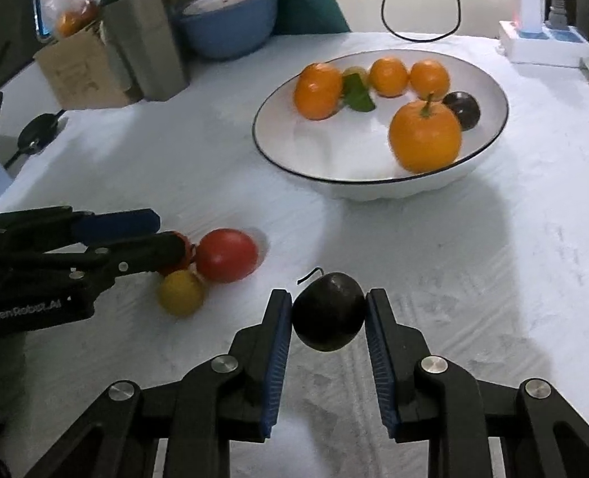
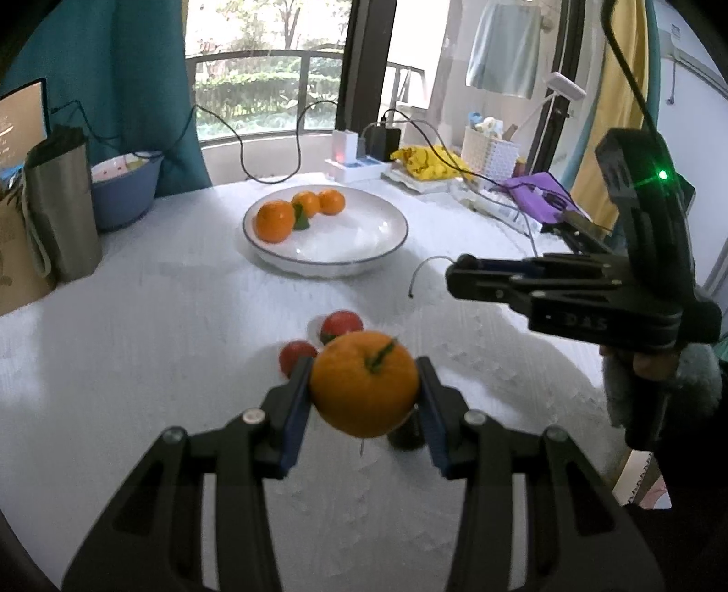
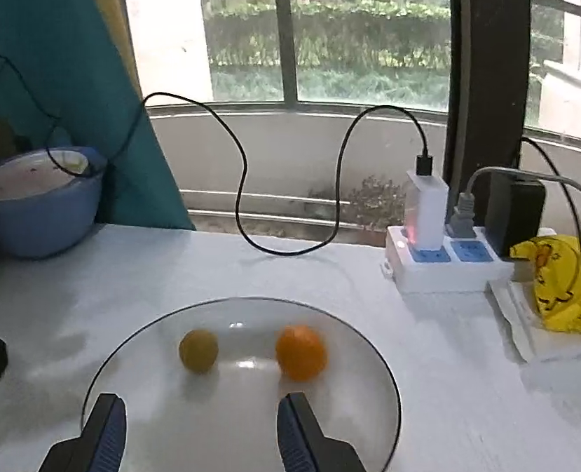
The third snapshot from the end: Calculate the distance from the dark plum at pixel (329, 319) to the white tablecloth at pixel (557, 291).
I'd say 113 mm.
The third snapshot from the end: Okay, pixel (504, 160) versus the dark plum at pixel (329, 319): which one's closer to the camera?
The dark plum at pixel (329, 319) is nearer.
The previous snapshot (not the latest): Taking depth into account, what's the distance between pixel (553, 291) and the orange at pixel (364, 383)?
Just about 100 mm.
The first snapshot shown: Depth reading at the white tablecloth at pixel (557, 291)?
Around 128 mm.
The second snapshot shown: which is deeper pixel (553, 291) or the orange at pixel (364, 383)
Pixel (553, 291).
